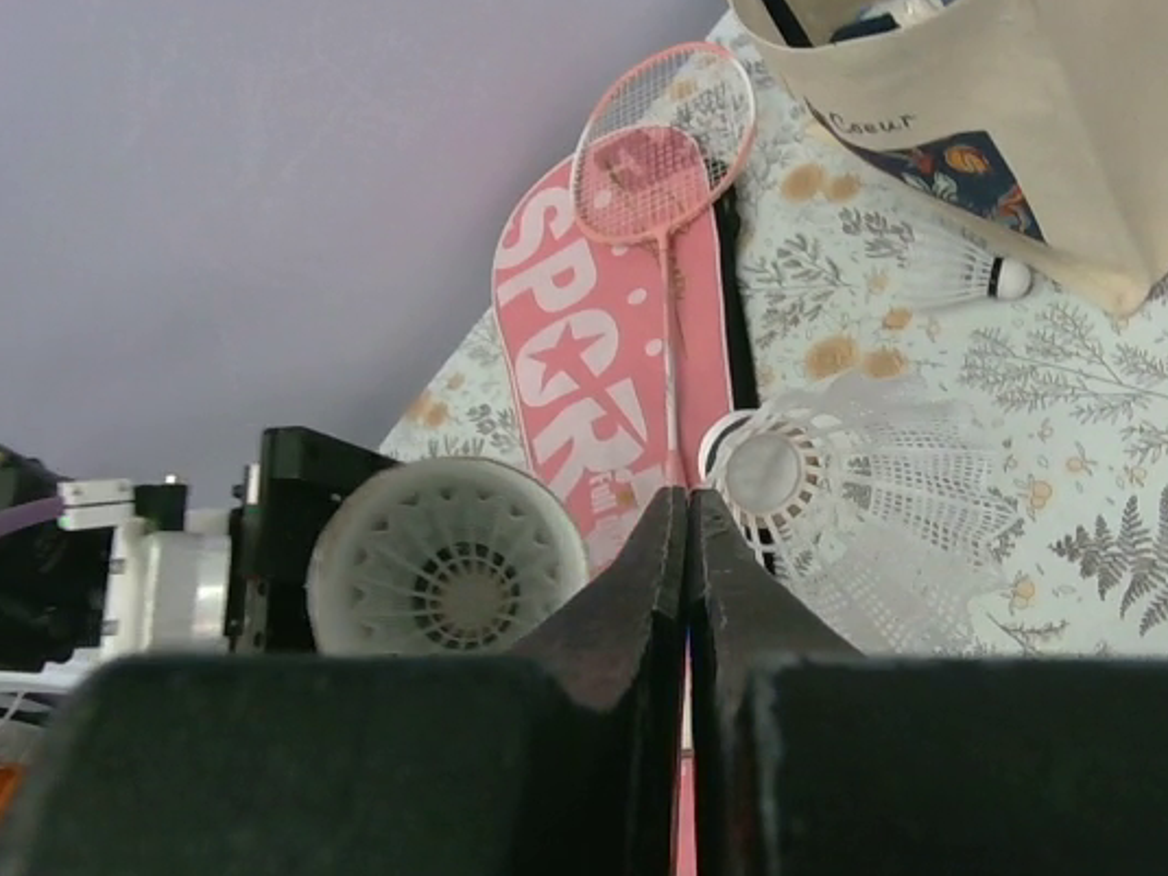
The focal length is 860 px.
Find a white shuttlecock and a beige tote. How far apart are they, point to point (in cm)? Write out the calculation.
White shuttlecock: pixel (426, 531), depth ≈ 23.4 cm
Beige tote: pixel (1086, 97), depth ≈ 40.4 cm
Offset in the image plane ≈ 31.6 cm
Depth offset = 40.4 - 23.4 = 17.0 cm
Total distance = √(offset in the image plane² + depth offset²) = √(31.6² + 17.0²) = 35.9 cm
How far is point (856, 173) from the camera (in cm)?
69.1
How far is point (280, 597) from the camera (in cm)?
35.1
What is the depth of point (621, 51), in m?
0.896
